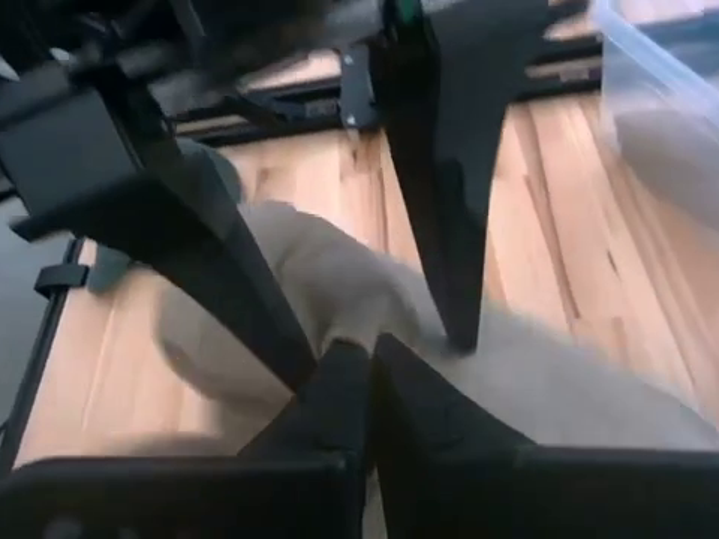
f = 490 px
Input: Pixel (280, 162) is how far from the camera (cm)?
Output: Roughly 54.1 cm.
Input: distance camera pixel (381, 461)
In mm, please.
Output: Roughly 85 mm.
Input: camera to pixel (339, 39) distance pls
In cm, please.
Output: Roughly 10.8 cm.
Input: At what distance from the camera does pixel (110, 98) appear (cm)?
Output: Roughly 9.2 cm.
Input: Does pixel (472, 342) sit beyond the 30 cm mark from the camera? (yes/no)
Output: No.
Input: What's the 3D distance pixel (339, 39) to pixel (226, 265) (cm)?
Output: Roughly 5.6 cm.
